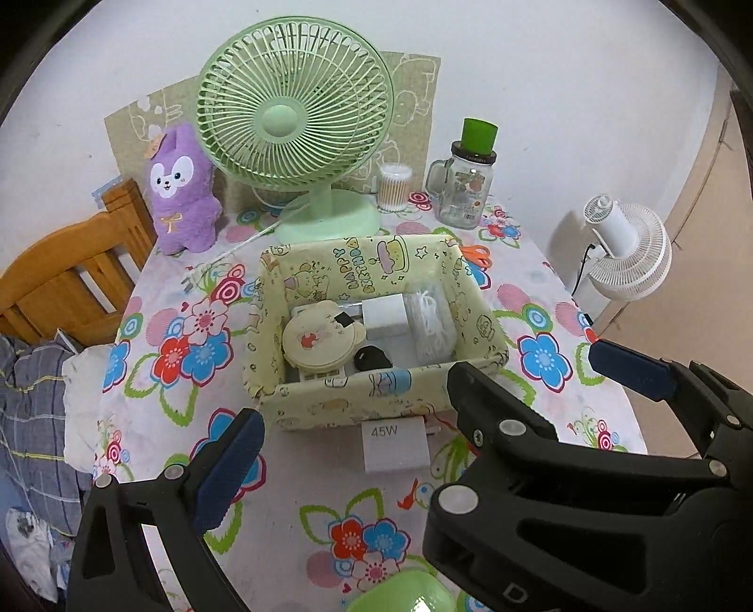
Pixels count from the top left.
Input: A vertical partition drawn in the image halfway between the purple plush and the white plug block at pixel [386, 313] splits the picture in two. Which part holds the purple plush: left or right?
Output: left
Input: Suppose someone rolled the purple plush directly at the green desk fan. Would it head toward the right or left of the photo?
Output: right
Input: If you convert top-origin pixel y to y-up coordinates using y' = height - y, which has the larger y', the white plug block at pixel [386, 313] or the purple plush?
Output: the purple plush
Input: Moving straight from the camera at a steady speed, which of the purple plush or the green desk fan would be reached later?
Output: the purple plush
